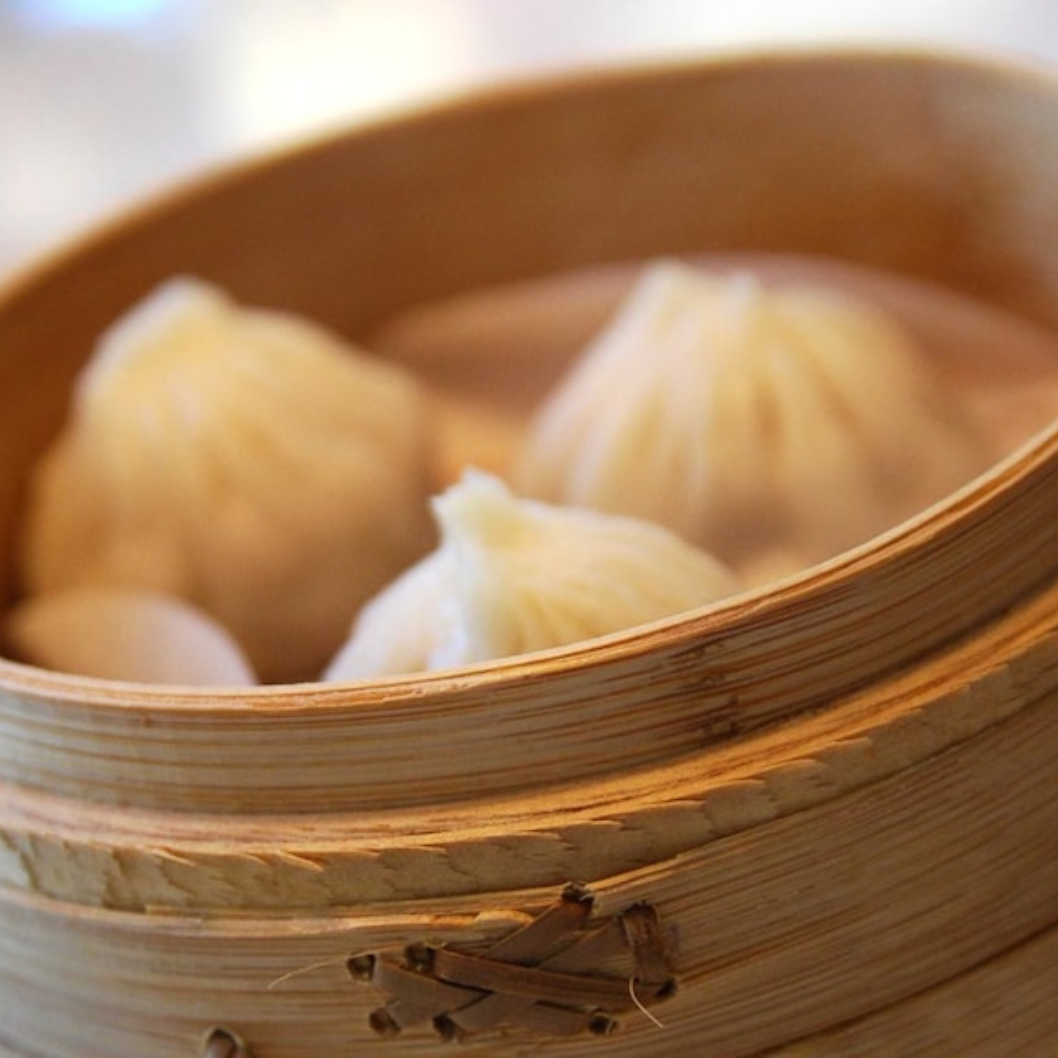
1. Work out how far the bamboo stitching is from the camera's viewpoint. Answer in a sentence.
Looking through the camera, the bamboo stitching is about 221 millimetres away.
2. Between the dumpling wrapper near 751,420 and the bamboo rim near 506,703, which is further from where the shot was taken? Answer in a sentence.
Comparing how far the bamboo rim near 506,703 and the dumpling wrapper near 751,420 are from the camera, the farther is the dumpling wrapper.
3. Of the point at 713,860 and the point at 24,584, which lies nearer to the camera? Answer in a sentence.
Of the point at 713,860 and the point at 24,584, the shallower in depth is the point at 713,860.
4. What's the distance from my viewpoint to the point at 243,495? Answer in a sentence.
The point at 243,495 lies at roughly 330 millimetres from the camera.
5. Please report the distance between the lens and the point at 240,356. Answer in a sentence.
The estimated depth of the point at 240,356 from the camera is 339 millimetres.
